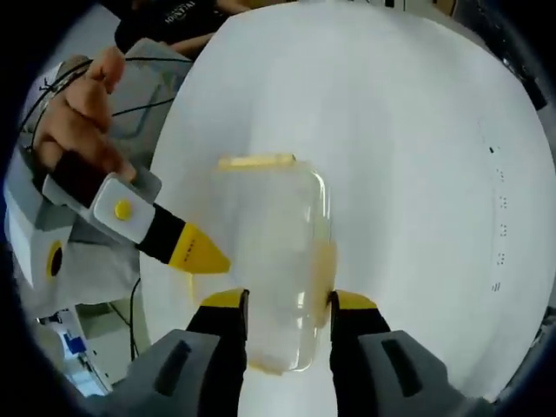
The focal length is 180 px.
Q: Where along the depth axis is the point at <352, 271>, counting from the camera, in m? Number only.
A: 0.174
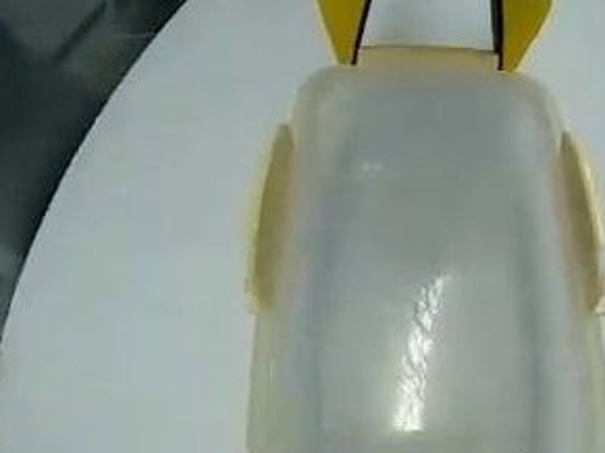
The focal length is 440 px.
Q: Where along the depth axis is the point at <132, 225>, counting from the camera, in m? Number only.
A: 0.260
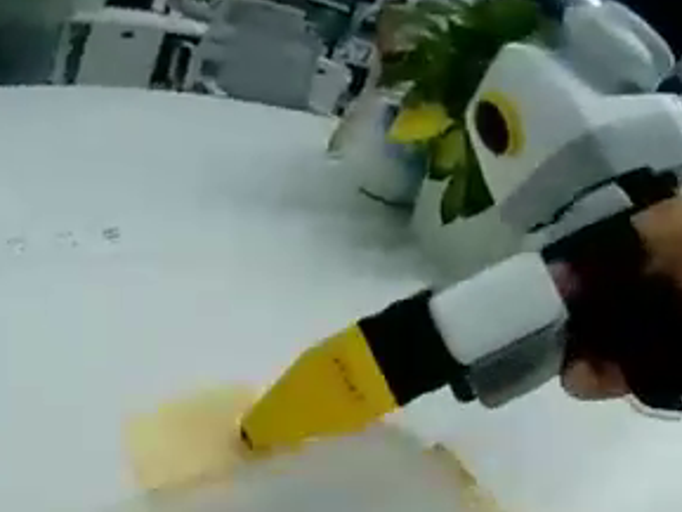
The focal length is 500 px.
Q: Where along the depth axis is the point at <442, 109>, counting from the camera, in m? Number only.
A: 0.471
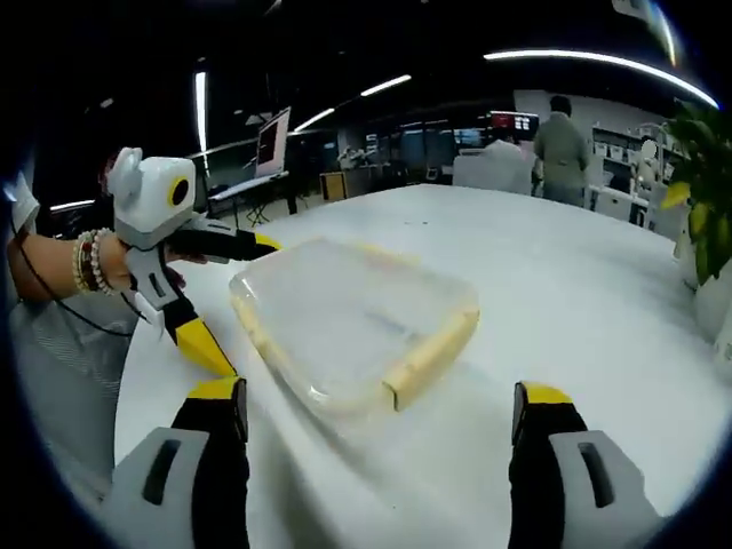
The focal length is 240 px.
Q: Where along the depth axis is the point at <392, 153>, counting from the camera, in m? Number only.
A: 5.239
